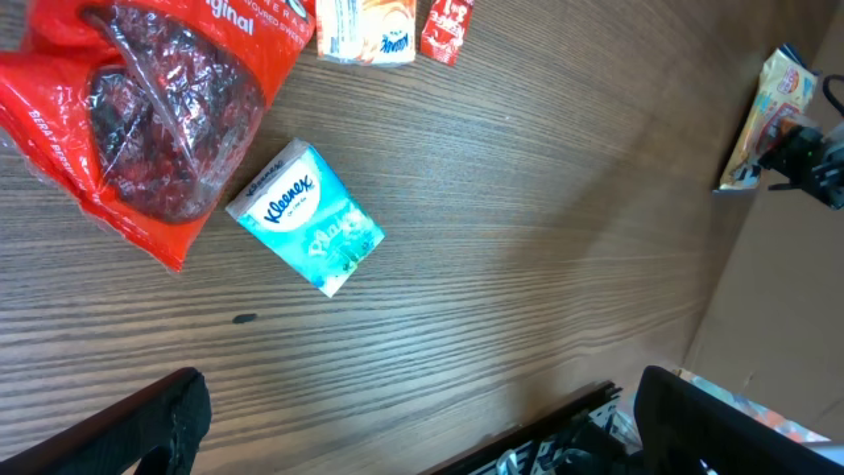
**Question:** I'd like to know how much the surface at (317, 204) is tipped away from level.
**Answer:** 5°

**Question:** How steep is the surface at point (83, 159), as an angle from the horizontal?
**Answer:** 15°

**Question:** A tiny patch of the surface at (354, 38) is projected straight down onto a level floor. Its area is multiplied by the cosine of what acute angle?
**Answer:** 17°

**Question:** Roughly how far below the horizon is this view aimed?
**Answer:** 46°

